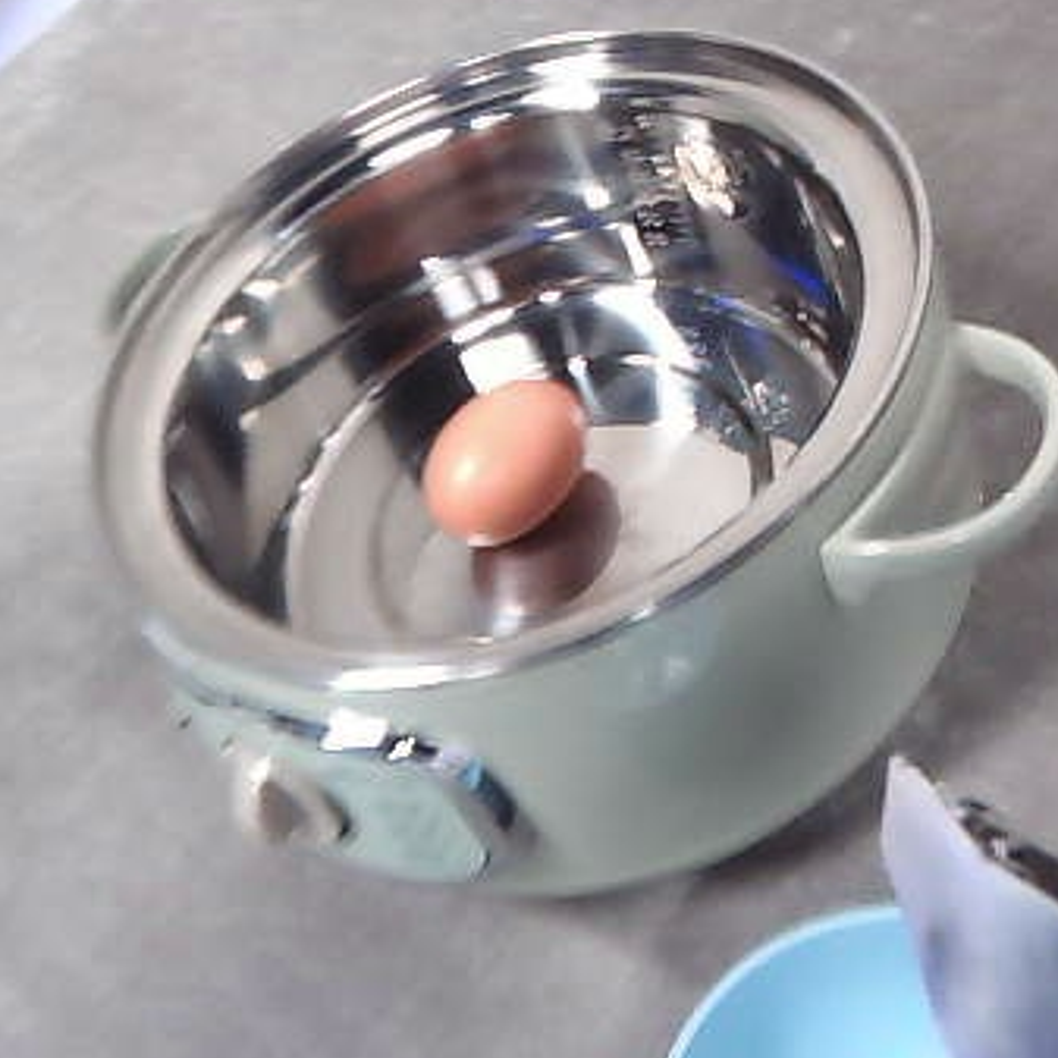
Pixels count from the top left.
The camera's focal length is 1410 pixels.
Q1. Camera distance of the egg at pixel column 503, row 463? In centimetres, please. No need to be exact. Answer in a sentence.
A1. The depth of the egg at pixel column 503, row 463 is 41 cm.

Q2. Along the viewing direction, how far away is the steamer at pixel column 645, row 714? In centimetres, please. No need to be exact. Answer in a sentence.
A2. In camera coordinates, the steamer at pixel column 645, row 714 has a depth of 33 cm.

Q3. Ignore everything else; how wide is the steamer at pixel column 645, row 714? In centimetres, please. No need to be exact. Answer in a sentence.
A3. The steamer at pixel column 645, row 714 has a width of 23 cm.

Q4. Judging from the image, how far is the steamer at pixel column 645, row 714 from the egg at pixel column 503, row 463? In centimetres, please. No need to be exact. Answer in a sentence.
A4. The distance of the steamer at pixel column 645, row 714 from the egg at pixel column 503, row 463 is about 11 cm.

